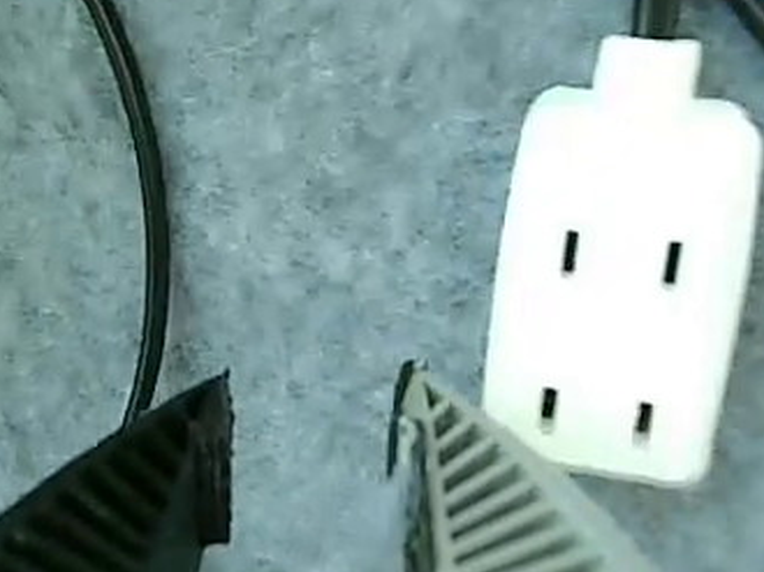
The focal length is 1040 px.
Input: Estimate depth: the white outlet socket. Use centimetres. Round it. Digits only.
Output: 13
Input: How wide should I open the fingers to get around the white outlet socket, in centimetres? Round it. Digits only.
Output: 3
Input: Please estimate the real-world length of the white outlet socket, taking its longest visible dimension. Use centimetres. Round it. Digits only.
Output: 5
